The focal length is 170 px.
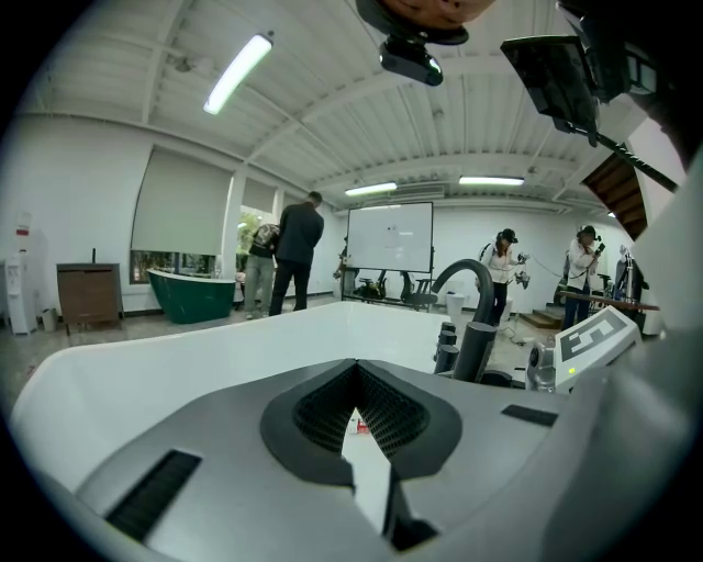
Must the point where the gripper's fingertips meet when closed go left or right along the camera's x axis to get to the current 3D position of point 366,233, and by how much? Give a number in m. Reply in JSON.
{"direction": "right", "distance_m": 0.161}

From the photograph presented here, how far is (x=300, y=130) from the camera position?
1.931m

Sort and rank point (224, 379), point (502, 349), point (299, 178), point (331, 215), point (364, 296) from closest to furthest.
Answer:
point (224, 379) < point (502, 349) < point (364, 296) < point (299, 178) < point (331, 215)

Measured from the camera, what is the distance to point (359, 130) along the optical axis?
1.956 meters

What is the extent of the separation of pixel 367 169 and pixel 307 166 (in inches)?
48.66

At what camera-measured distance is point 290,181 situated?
316.2cm

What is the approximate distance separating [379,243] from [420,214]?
0.635 m

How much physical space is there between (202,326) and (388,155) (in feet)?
12.586

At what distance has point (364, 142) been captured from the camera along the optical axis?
2225mm

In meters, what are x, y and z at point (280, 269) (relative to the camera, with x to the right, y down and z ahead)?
(-0.794, -0.105, 1.707)

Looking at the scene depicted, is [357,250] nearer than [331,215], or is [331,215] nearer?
[357,250]

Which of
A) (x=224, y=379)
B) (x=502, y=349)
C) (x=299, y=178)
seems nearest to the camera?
(x=224, y=379)

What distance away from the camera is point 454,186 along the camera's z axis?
3103 millimetres

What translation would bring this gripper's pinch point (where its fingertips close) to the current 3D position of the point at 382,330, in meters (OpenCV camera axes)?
(0.176, 0.280, 0.920)

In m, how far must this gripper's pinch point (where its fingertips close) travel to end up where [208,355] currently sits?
0.637

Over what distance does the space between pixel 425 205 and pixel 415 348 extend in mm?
1716

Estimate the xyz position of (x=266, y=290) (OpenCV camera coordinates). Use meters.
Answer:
(-1.208, 0.154, 2.128)

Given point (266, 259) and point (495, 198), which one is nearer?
point (266, 259)

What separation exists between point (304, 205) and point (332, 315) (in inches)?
52.72

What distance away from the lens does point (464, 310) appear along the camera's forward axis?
341.1cm

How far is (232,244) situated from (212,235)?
1.320 ft

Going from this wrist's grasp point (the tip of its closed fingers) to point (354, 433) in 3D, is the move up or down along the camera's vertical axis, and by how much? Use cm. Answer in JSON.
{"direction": "down", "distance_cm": 62.7}

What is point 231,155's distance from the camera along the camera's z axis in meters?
2.178

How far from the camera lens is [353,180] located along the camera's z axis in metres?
3.136

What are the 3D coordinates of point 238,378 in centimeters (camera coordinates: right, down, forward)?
(-45.7, 39.4, 52.4)

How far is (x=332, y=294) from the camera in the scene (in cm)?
482.3

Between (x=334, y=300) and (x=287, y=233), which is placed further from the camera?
(x=334, y=300)
